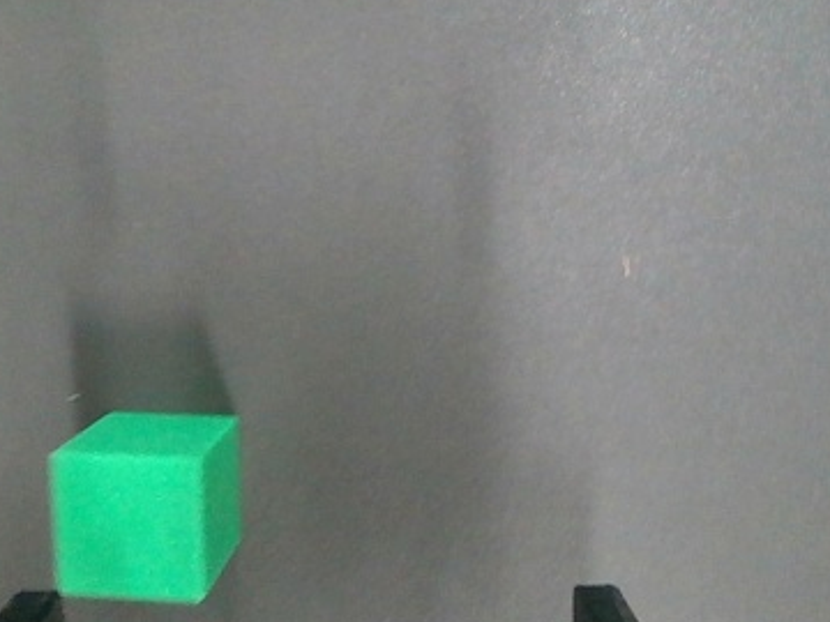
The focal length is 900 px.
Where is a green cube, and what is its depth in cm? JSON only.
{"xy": [144, 484], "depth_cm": 19.7}
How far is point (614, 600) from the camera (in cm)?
14.2
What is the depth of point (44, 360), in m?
0.238
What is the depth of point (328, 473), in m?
0.236
